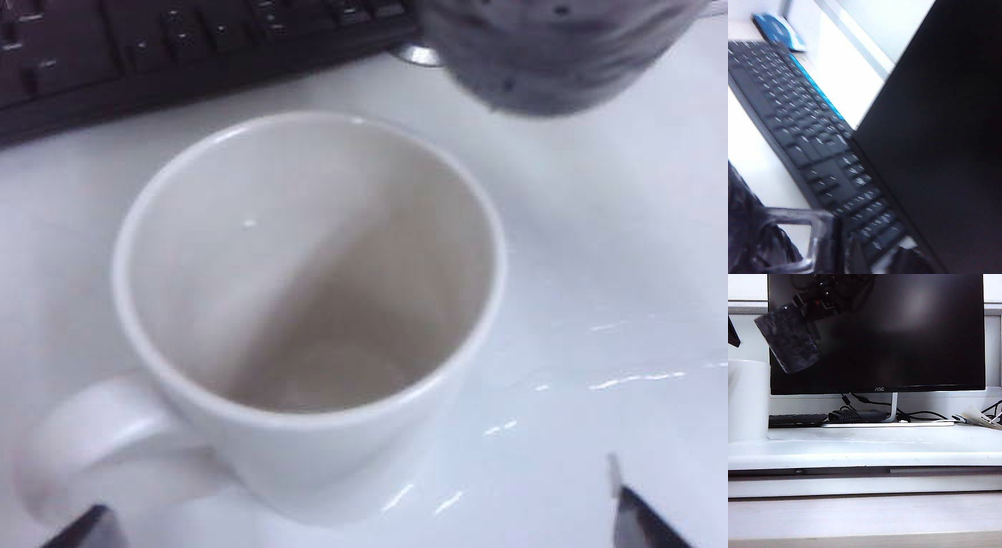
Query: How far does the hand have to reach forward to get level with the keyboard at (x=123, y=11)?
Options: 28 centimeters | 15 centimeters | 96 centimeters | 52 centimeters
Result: 28 centimeters
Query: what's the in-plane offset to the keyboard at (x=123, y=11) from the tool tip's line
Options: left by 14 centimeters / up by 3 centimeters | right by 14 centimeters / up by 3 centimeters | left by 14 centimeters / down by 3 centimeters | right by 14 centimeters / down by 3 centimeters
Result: left by 14 centimeters / up by 3 centimeters
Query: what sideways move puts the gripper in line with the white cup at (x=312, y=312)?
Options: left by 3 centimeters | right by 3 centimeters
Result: left by 3 centimeters
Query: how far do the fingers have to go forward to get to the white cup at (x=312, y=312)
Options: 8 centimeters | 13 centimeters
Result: 13 centimeters
